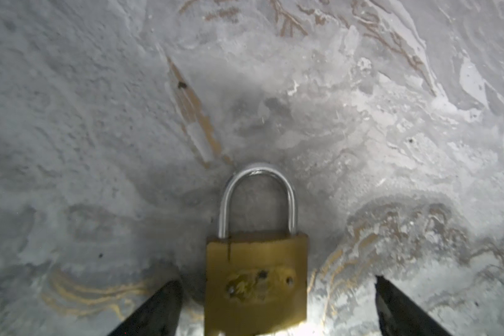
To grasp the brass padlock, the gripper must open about 47 mm.
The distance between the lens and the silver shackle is 107 mm.
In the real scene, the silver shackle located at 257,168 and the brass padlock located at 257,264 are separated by 43 mm, point to point.
